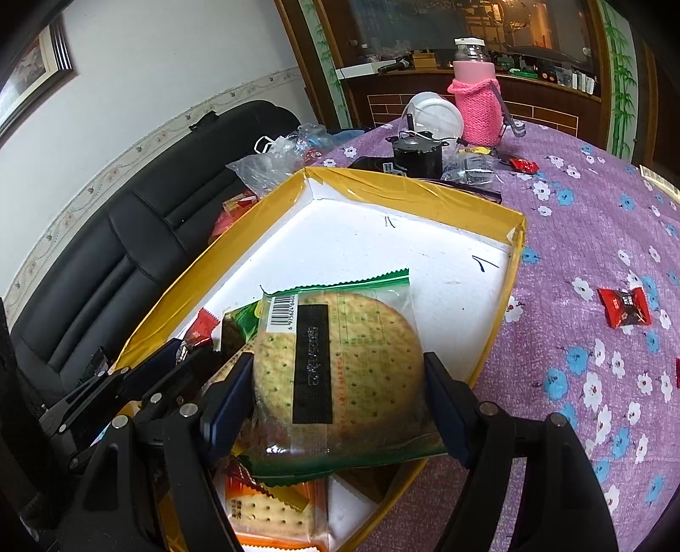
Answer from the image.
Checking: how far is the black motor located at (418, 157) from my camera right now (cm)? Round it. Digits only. 25
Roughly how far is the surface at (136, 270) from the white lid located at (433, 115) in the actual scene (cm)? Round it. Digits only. 102
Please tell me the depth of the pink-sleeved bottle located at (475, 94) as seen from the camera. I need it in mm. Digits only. 265
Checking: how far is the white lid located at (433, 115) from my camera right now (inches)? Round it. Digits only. 12
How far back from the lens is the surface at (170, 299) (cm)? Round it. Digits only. 20
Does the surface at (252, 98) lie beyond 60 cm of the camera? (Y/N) Y
